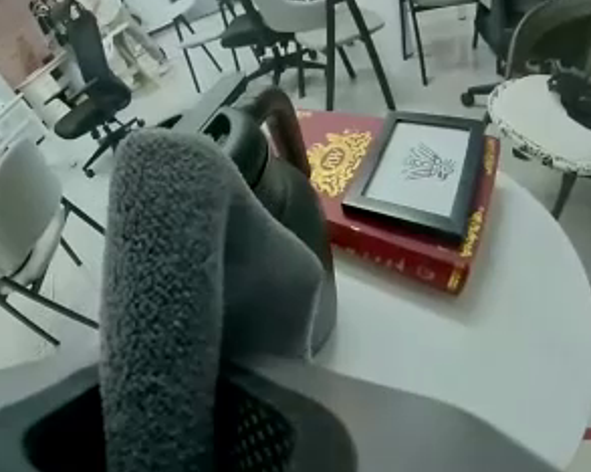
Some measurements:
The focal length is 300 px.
Of pixel (x=382, y=128) and pixel (x=362, y=230), which lies nearer to the camera?
Pixel (x=362, y=230).
From this vantage point, how far off is the cloth @ (x=162, y=293)? (Unit: cm) A rough figure will do. Say it as you would aloud. Answer "unknown" if you can't see it.
Six centimetres.
